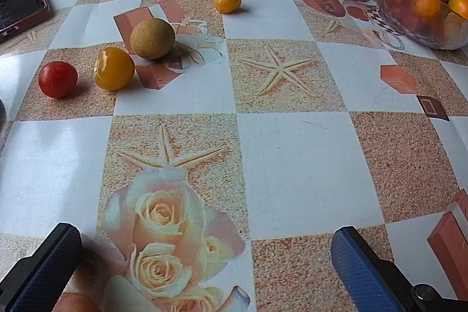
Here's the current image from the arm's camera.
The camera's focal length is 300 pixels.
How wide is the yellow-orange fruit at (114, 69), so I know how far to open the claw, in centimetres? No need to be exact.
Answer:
2cm
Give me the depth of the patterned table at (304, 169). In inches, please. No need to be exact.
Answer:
5in
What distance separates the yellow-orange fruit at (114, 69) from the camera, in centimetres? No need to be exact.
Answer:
15cm
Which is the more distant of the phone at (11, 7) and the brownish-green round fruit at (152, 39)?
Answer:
The phone
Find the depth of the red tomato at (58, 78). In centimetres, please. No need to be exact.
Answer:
14cm
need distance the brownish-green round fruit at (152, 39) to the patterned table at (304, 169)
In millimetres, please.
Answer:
106mm
